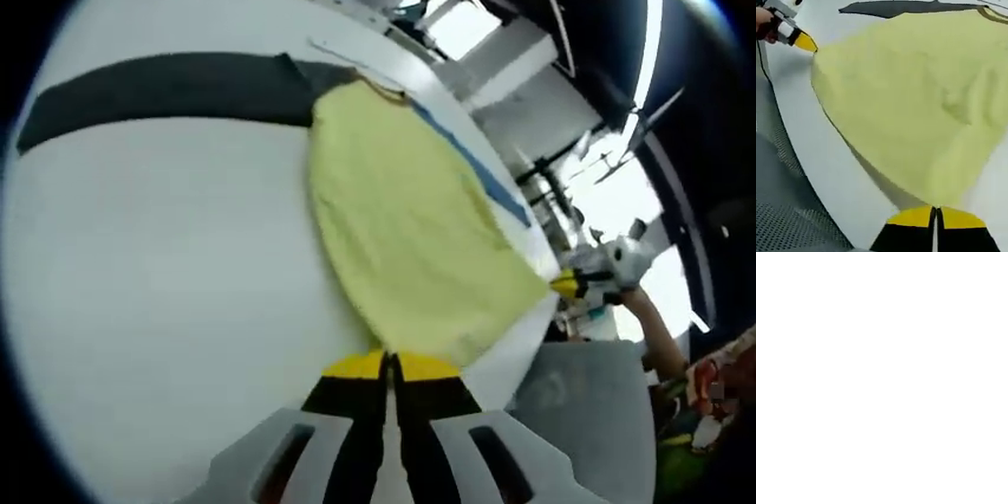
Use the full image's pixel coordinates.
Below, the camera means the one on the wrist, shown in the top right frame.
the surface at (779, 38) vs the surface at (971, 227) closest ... the surface at (971, 227)
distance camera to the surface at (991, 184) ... 14 cm
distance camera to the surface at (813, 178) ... 20 cm
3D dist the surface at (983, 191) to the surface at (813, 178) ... 18 cm
